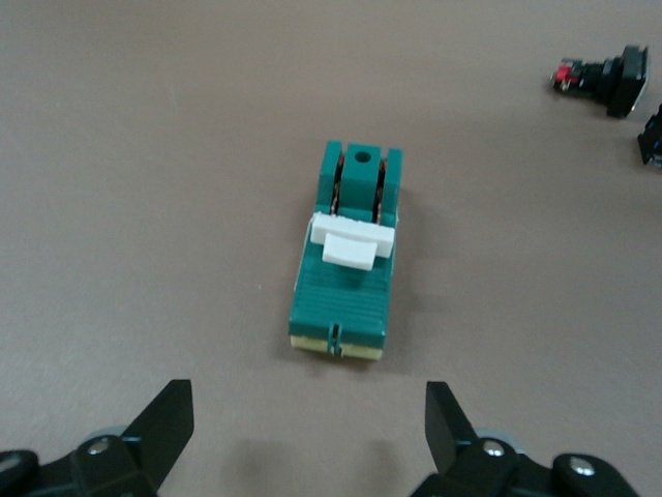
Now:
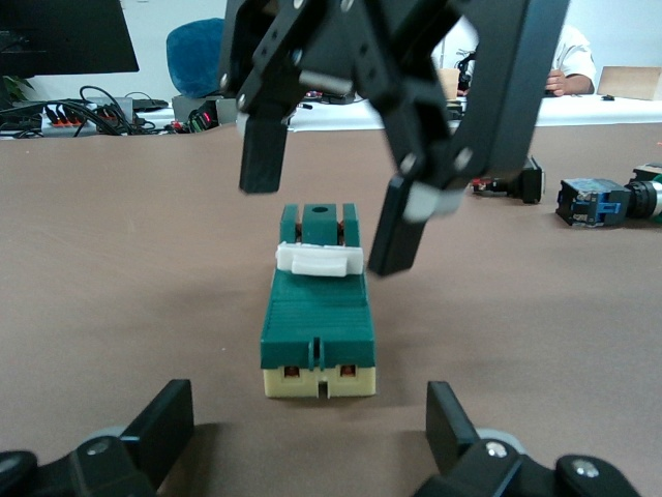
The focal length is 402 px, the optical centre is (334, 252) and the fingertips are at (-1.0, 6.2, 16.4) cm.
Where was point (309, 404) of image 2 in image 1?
[325, 359]
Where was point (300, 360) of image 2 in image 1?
[321, 336]
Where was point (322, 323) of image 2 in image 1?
[343, 308]
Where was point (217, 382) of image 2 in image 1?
[252, 324]
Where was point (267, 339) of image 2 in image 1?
[294, 317]
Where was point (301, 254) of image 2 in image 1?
[334, 232]
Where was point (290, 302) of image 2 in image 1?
[319, 276]
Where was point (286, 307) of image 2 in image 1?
[314, 281]
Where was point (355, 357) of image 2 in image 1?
[367, 342]
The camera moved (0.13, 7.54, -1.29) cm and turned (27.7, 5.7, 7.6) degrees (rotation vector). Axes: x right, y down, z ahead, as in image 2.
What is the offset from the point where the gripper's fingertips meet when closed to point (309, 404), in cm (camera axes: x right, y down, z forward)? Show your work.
In image 1: (325, 359)
Lens distortion: small
Without the rotation = (325, 359) rotated by (-27.7, -5.7, -7.6) degrees = (310, 627)
Disparity in y = 627 - 404 = 223 px
Pixels from centre = 627 - 252 = 375 px
Depth = (focal length × move down - pixels from centre × move ahead) / disparity = (402 × 7.54 - 375 × (-1.29)) / 223 = (3031.08 - (-483.75)) / 223 = 3514.83 / 223 = 15.8 cm
Right of the camera = (x - centre x) × depth / focal length = (309 - 334) × 15.8 / 402 = -1.0 cm
Down from the camera = (y - centre y) × depth / focal length = (404 - 252) × 15.8 / 402 = 6.0 cm
Offset = (right, down, depth) - fingertips = (-1.0, 6.0, 15.8) - (-1.0, 6.2, 16.4) = (0.0, -0.2, -0.6) cm
Between the fingers? yes
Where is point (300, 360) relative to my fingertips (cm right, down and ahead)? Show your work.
In image 1: (321, 336)
Lens distortion: small
Without the rotation = (321, 336) rotated by (-27.7, -5.7, -7.6) degrees = (301, 589)
Disparity in y = 589 - 360 = 229 px
Pixels from centre = 589 - 252 = 337 px
Depth = (focal length × move down - pixels from centre × move ahead) / disparity = (402 × 7.54 - 337 × (-1.29)) / 229 = (3031.08 - (-434.73)) / 229 = 3465.81 / 229 = 15.1 cm
Right of the camera = (x - centre x) × depth / focal length = (300 - 334) × 15.1 / 402 = -1.3 cm
Down from the camera = (y - centre y) × depth / focal length = (360 - 252) × 15.1 / 402 = 4.1 cm
Offset = (right, down, depth) - fingertips = (-1.3, 4.1, 15.1) - (-1.0, 6.2, 16.4) = (-0.3, -2.1, -1.3) cm
Between the fingers? no
